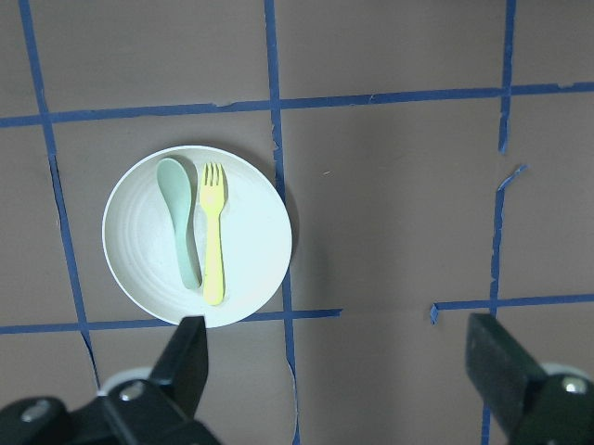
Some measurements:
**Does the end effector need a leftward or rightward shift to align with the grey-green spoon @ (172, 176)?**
I'm going with left.

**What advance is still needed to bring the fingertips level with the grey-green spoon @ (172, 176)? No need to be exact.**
Roughly 30 centimeters ahead of the tips.

